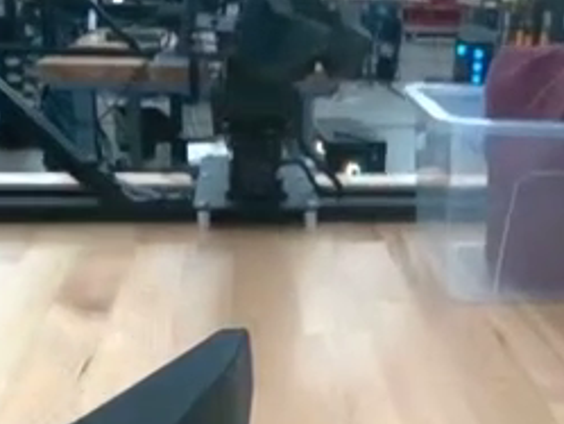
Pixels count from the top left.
### what is distance of point (x=413, y=257) to the camera
around 67.2 cm

### Need to know if point (x=526, y=196) is further from the camera than point (x=87, y=252).
no

### Of point (x=245, y=230) and point (x=288, y=307), which is a longer way from the camera?
point (x=245, y=230)

### How much distance separates the camera from point (x=404, y=320)?
around 54.9 cm

### Quick one: depth of point (x=535, y=143)?
around 52.8 cm

### need distance point (x=87, y=252) to point (x=288, y=307)
around 20.7 cm

